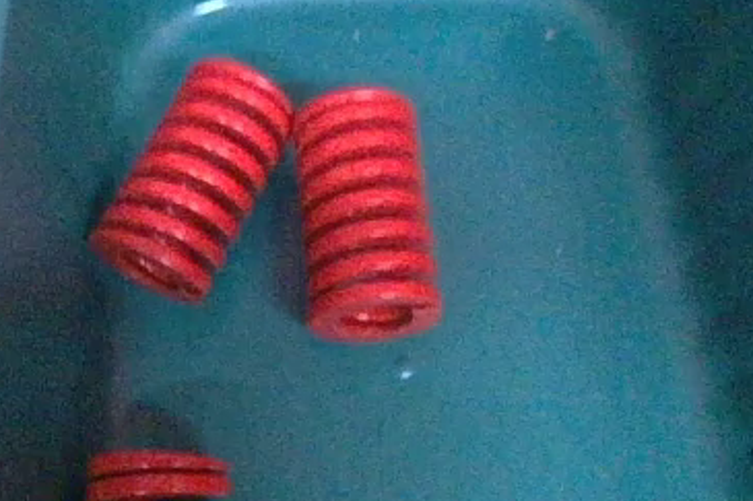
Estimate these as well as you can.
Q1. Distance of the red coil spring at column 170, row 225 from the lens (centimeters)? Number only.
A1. 17.4

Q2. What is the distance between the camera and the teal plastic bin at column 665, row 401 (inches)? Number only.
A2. 7.2

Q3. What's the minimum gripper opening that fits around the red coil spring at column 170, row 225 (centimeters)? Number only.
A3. 2.7

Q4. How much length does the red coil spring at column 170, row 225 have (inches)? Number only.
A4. 2.2

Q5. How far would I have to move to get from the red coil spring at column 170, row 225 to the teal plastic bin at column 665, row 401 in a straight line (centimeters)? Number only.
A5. 11.8

